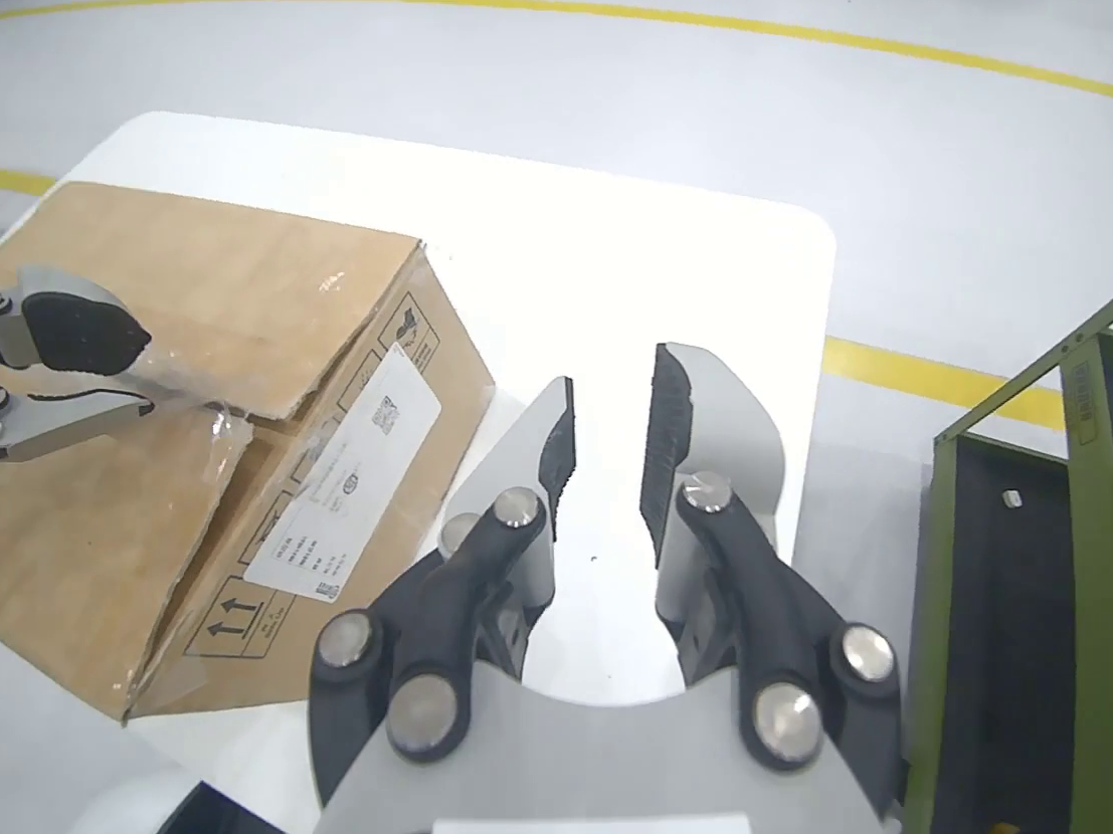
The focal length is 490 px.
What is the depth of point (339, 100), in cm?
170.4
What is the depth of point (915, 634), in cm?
81.4
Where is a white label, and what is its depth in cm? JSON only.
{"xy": [343, 478], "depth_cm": 24.7}
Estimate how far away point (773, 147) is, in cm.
145.7
